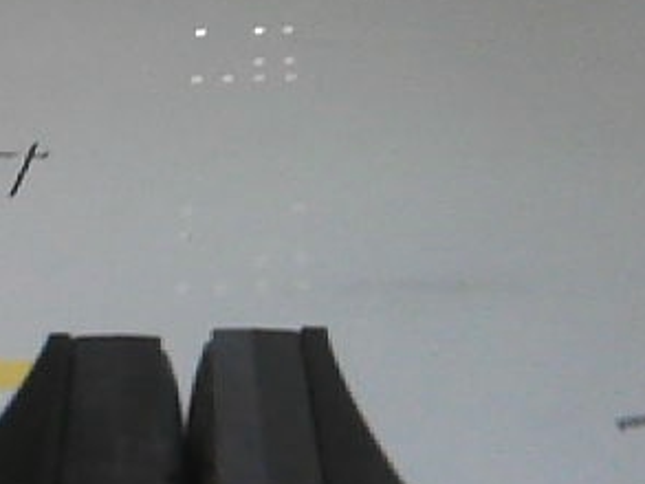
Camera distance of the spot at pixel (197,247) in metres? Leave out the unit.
1.47
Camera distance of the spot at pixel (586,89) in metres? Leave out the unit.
1.76
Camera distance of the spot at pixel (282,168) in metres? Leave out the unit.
1.61
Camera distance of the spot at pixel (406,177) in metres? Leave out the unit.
1.59
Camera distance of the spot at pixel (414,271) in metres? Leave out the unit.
1.44
